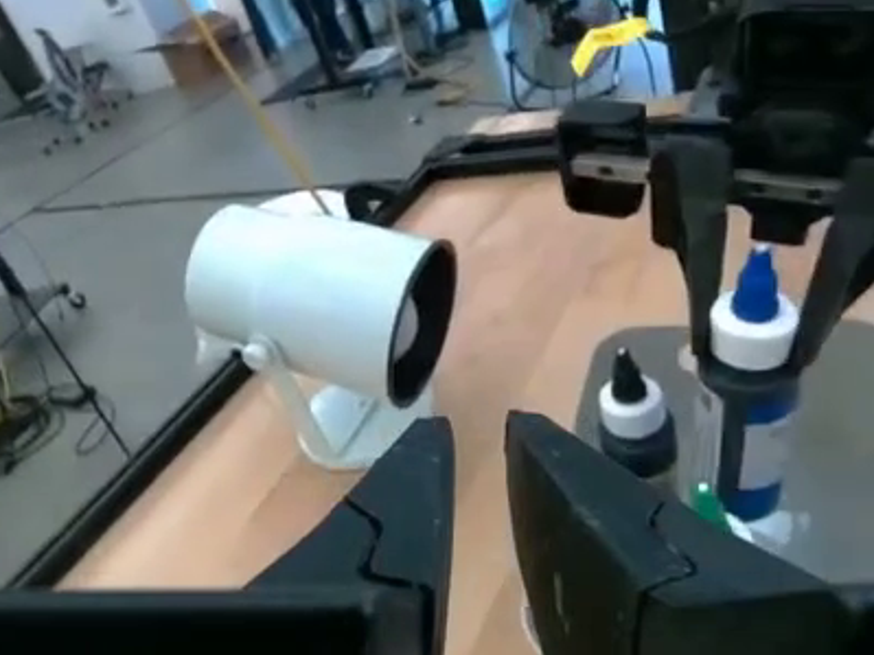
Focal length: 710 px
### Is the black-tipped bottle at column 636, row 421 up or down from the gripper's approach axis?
Down.

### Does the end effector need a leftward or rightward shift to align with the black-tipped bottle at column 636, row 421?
Right.

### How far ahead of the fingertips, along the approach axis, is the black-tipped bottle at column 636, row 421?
Approx. 7.1 inches.

